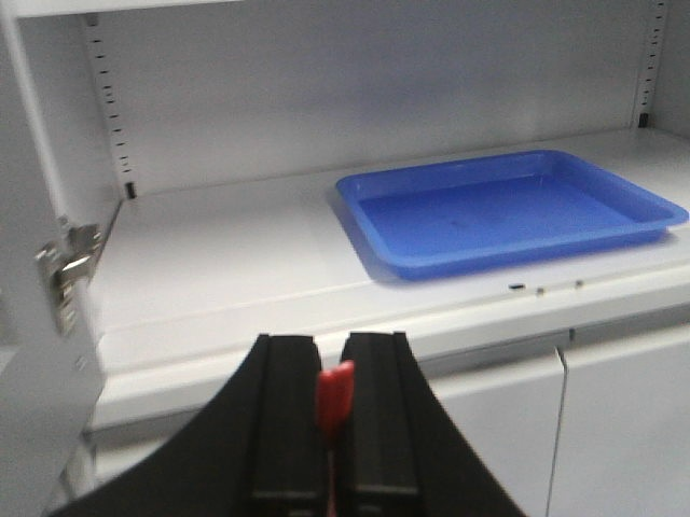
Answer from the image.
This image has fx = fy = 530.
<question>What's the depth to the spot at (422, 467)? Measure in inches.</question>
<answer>3.0</answer>
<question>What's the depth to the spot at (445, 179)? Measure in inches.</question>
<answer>28.6</answer>
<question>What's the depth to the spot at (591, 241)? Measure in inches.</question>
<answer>20.5</answer>
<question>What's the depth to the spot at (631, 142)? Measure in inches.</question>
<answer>33.9</answer>
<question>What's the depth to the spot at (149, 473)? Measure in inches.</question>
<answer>2.7</answer>
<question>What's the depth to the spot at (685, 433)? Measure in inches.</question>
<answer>23.1</answer>
